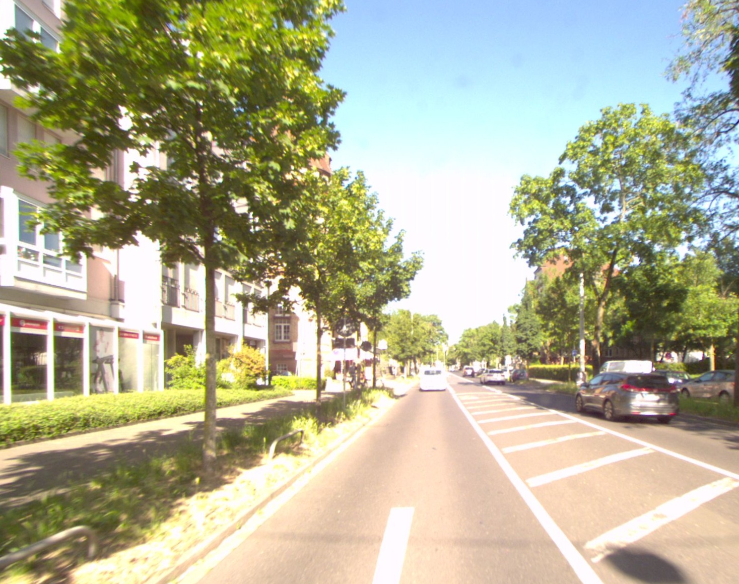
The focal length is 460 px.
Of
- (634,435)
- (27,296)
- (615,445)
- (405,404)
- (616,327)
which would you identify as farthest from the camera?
(616,327)

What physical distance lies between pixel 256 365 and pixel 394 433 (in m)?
9.58

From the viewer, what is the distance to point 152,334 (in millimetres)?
19319

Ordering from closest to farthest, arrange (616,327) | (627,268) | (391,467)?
1. (391,467)
2. (627,268)
3. (616,327)

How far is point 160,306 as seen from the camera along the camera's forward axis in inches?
815

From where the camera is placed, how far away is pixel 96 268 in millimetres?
19637

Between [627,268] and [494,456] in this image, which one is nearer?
[494,456]

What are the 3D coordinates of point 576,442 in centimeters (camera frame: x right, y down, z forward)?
(432, 307, 862)

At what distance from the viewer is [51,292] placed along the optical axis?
647 inches

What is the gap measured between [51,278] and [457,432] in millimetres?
13802

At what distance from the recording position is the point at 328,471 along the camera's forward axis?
7507mm

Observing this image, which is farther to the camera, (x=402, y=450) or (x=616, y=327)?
(x=616, y=327)

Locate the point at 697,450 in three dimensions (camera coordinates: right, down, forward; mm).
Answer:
(6451, 3010, 7753)

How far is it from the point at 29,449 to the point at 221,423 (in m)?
4.46

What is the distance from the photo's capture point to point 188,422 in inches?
491

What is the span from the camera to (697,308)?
30.6 m

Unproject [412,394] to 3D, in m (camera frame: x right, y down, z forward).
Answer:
(2.65, 5.97, 26.05)

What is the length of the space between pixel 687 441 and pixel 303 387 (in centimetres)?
2140

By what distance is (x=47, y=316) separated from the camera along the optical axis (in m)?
16.2

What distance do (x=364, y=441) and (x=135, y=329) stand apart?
39.1 feet

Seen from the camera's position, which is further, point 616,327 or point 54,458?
point 616,327

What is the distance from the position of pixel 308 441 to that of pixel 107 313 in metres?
13.9

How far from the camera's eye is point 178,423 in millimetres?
12520
